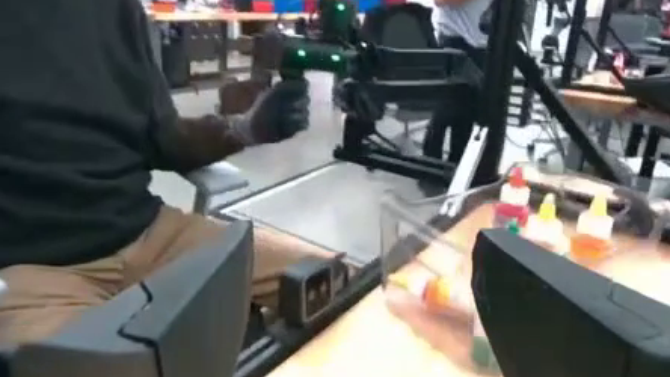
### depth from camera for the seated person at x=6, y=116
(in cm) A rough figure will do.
65cm.

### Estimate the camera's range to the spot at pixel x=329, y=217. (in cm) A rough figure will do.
273cm.

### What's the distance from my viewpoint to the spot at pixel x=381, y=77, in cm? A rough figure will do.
86cm.

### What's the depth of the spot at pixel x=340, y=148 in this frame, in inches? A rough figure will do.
36in.

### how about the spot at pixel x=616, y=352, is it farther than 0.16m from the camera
No.

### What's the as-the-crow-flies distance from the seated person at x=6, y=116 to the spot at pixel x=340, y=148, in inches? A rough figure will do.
21in.

